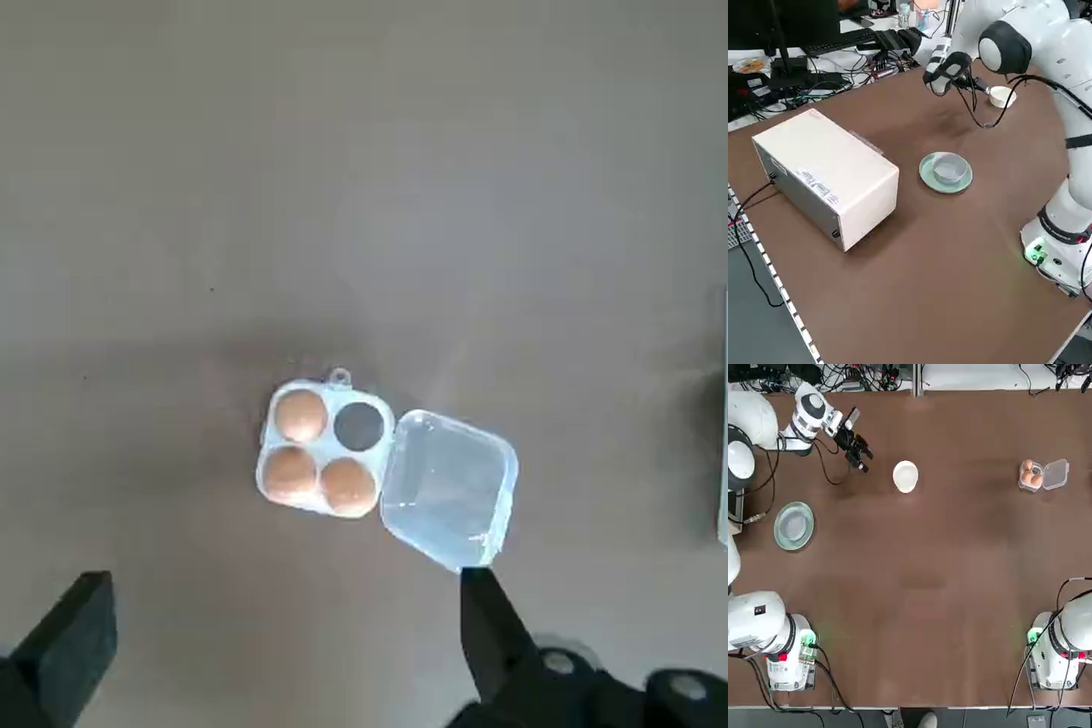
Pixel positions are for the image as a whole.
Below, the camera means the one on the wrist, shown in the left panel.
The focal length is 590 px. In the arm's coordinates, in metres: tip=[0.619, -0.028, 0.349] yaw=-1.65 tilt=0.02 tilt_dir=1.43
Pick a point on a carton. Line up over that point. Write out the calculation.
Carton: at (384, 467)
Where the gripper would land: (325, 390)
Offset right in the image ≈ 0.046 m
Offset up in the image ≈ -0.059 m
Image right, in the arm's axes = (cos(yaw), sin(yaw)) = (cos(-1.65), sin(-1.65)) = (-0.079, -0.997)
Image up, in the arm's axes = (-sin(yaw), cos(yaw)) = (0.997, -0.079)
Move = offset right × image right + offset up × image up = 0.046 × (-0.079, -0.997) + (-0.059) × (0.997, -0.079) = (-0.062, -0.041) m
Goal = tip + move = (0.619, -0.028) + (-0.062, -0.041) = (0.557, -0.069) m
Length of the move = √((-0.062)² + (-0.041)²) = 0.074 m
Lined up to begin with (within 0.02 m)? 0.074 ≥ 0.02, so no
